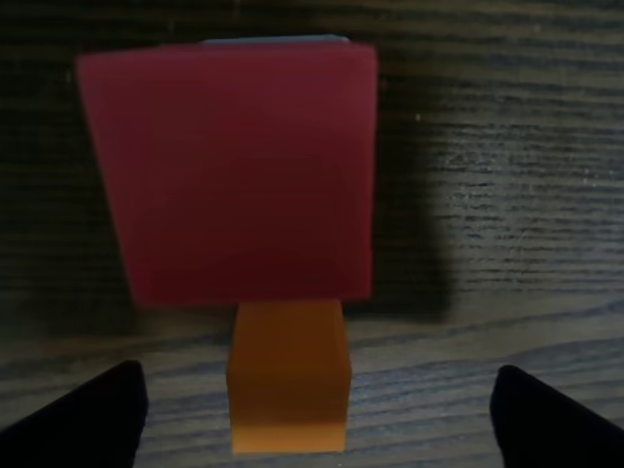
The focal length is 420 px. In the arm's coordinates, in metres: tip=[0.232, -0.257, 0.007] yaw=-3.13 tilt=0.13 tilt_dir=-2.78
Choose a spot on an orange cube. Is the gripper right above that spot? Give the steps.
Orange cube: at (287, 389)
Spot straight below the gripper: (314, 390)
Offset right in the image ~ -0.006 m
Offset up in the image ~ 0.010 m
Image right, in the arm's axes = (cos(yaw), sin(yaw)) = (cos(-3.13), sin(-3.13)) = (-1.000, -0.012)
Image up, in the arm's axes = (-sin(yaw), cos(yaw)) = (0.012, -1.000)
Move = offset right * image right + offset up * image up = -0.006 * (-1.000, -0.012) + 0.010 * (0.012, -1.000) = (0.006, -0.010) m
New position = tip + move = (0.232, -0.257) + (0.006, -0.010) = (0.238, -0.267) m
Distance to move = sqrt(0.006**2 + (-0.010)**2) = 0.012 m
Lined up (within 0.02 m)? 0.012 < 0.02, so yes
